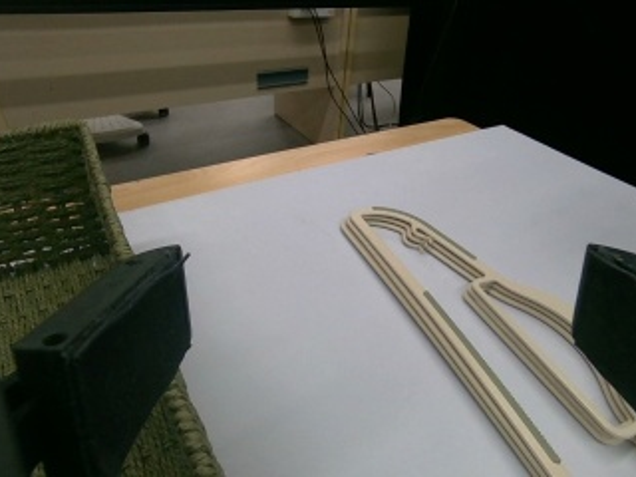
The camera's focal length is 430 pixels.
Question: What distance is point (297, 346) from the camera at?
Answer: 32.1 cm

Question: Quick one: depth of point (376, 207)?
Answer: 47.1 cm

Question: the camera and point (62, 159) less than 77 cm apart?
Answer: Yep

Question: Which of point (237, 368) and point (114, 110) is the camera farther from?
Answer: Point (114, 110)

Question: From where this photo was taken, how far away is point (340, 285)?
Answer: 37.8 cm

